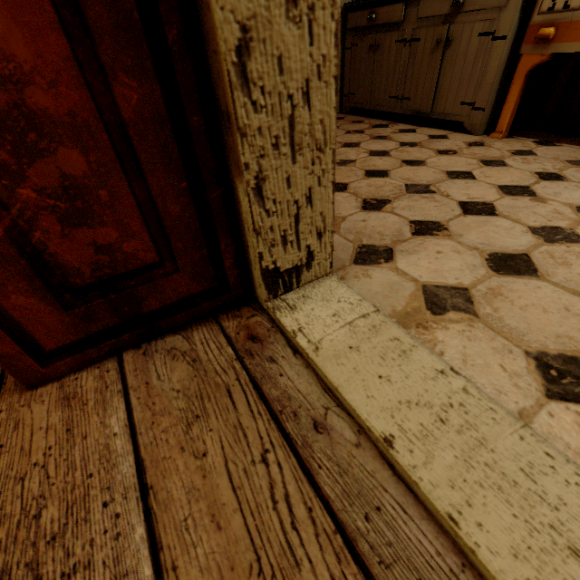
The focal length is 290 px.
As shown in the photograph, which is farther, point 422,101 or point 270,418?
point 422,101

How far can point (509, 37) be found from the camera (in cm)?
167

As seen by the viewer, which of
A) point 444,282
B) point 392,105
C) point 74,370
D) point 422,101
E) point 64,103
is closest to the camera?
point 64,103

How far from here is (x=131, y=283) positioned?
2.10 feet

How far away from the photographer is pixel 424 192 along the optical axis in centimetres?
133

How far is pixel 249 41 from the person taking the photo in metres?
0.45

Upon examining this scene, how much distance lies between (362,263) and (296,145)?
1.51ft

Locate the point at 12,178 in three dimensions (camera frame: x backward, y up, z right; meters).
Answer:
(-0.46, 0.17, -0.44)

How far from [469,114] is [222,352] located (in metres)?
2.32

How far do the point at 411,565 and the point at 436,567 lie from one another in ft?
0.10

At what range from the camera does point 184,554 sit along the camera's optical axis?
42 cm

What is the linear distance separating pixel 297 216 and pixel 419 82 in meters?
2.25

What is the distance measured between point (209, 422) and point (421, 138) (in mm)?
2269

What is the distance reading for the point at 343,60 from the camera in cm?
275

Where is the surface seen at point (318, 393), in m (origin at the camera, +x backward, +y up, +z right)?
(-0.59, -0.21, 0.06)

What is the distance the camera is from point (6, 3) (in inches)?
14.5

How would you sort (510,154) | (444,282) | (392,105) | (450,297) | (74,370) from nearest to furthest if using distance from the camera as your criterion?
(74,370) < (450,297) < (444,282) < (510,154) < (392,105)

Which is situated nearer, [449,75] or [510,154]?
[510,154]

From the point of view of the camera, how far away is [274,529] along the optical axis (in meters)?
0.43

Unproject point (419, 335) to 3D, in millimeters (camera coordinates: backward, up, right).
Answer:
(-692, -109, 308)

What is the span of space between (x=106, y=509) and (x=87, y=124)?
0.62 metres

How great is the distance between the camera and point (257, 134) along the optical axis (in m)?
0.54

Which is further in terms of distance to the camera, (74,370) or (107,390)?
(74,370)
